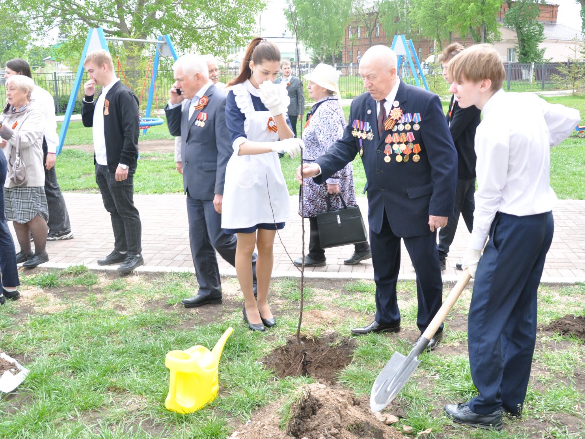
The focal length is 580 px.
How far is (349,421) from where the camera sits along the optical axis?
2937mm

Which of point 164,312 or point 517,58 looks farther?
point 517,58

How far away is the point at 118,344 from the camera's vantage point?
4.19m

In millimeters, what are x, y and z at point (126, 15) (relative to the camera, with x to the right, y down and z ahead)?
(-7169, -8825, 25017)

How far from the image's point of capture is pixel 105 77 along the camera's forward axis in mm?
5575

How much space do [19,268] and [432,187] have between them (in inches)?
178

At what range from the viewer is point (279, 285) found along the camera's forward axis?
538 cm

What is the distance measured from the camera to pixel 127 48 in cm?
1924

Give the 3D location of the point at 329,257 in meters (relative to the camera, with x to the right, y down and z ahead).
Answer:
(0.41, 0.42, 6.31)

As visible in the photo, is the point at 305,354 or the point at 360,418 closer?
the point at 360,418

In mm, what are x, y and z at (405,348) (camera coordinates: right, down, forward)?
(789, 893, 3993)

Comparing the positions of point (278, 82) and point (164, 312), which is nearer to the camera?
point (164, 312)

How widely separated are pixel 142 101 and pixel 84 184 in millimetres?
7933

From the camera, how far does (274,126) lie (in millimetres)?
3974

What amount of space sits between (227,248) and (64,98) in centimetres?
2410

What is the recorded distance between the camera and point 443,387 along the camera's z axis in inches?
136

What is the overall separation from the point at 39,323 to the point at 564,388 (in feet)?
12.5

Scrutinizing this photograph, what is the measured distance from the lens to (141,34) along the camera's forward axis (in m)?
24.6

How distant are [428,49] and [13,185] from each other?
6392cm

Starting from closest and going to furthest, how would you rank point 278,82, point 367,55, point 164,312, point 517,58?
point 367,55, point 164,312, point 278,82, point 517,58

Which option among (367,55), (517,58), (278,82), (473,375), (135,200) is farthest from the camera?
(517,58)

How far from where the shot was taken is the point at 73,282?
5558mm

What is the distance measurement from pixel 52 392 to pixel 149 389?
568 millimetres
